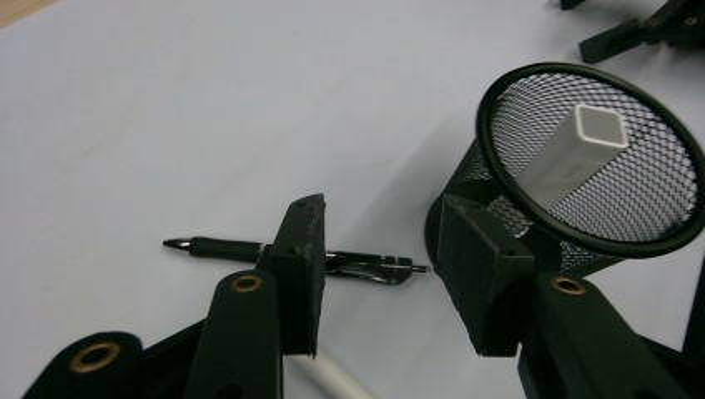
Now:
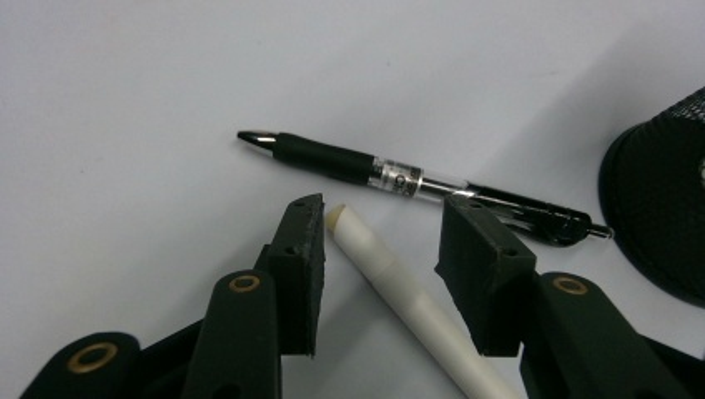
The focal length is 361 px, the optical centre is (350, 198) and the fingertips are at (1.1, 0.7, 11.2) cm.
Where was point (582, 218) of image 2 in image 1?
[407, 262]
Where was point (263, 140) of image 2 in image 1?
[182, 244]
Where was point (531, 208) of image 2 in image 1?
[370, 262]
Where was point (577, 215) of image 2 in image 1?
[403, 260]
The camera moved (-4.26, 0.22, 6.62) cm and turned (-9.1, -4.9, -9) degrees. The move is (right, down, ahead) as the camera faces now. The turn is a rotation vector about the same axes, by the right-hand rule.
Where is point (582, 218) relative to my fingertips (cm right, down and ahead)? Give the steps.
In image 1: (407, 262)
Lens distortion: small
With the camera's turn undone = (407, 262) rotated by (9.1, 4.9, 9) degrees = (432, 215)
Parallax in x = 432 - 582 = -150 px
Pixels from centre = 432 - 350 = 82 px
Depth = (focal length * move right - pixels from centre * move ahead) / parallax = (361 * (-4.26) - 82 * 6.62) / (-150) = (-1537.86 - 542.84) / (-150) = -2080.7 / (-150) = 13.9 cm
Right of the camera = (x - centre x) * depth / focal length = (582 - 350) * 13.9 / 361 = 8.9 cm
Down from the camera = (y - centre y) * depth / focal length = (218 - 198) * 13.9 / 361 = 0.8 cm
From the fingertips = (right, down, depth) - fingertips = (8.9, 0.8, 13.9) - (1.1, 0.7, 11.2) = (7.8, 0.1, 2.7) cm
Would the fingertips close on that exact spot? no
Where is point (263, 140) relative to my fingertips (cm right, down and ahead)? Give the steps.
In image 1: (182, 244)
Lens distortion: small
With the camera's turn undone = (182, 244) rotated by (9.1, 4.9, 9) degrees = (218, 163)
Parallax in x = 218 - 263 = -45 px
Pixels from centre = 218 - 350 = -132 px
Depth = (focal length * move right - pixels from centre * move ahead) / parallax = (361 * (-4.26) - (-132) * 6.62) / (-45) = (-1537.86 - (-873.84)) / (-45) = -664.02 / (-45) = 14.8 cm
Right of the camera = (x - centre x) * depth / focal length = (263 - 350) * 14.8 / 361 = -3.6 cm
Down from the camera = (y - centre y) * depth / focal length = (140 - 198) * 14.8 / 361 = -2.4 cm
From the fingertips = (right, down, depth) - fingertips = (-3.6, -2.4, 14.8) - (1.1, 0.7, 11.2) = (-4.7, -3.1, 3.6) cm
Would the fingertips close on that exact spot? no
